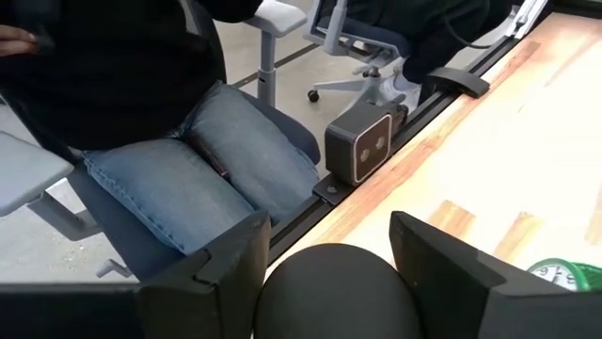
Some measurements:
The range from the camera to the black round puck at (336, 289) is 80 mm.
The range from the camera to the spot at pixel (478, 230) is 207 mm.
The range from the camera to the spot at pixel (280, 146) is 641 mm.
